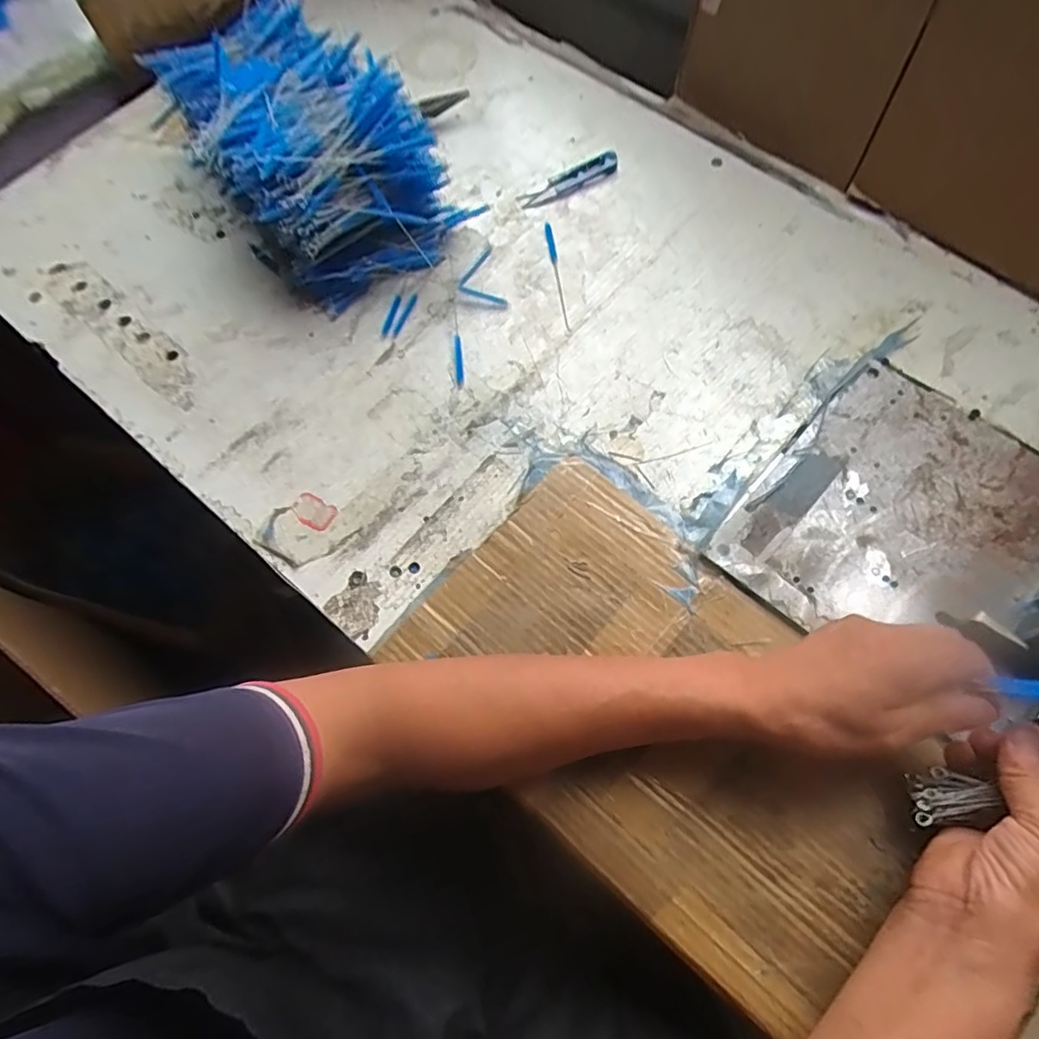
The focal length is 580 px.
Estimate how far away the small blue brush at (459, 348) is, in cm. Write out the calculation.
Edge pixels: (456, 316), (461, 389)
Actual size across the line of sight ≈ 6.2 cm
Size in pixels = √((461 − 456)² + (389 − 316)²) = 73 px
Distance from the camera = focal length × actual size ÷ size in pixels = 580 × 6.2 ÷ 73 = 49.3 cm
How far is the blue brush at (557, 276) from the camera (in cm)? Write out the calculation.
Edge pixels: (546, 222), (569, 331)
Actual size across the line of sight ≈ 10.1 cm
Size in pixels = √((569 − 546)² + (331 − 222)²) = 111 px
Distance from the camera = focal length × actual size ÷ size in pixels = 580 × 10.1 ÷ 111 = 52.8 cm
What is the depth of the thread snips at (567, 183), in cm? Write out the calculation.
Edge pixels: (520, 207), (617, 158)
Actual size across the line of sight ≈ 10.5 cm
Size in pixels = √((617 − 520)² + (207 − 158)²) = 109 px
Distance from the camera = focal length × actual size ÷ size in pixels = 580 × 10.5 ÷ 109 = 55.9 cm
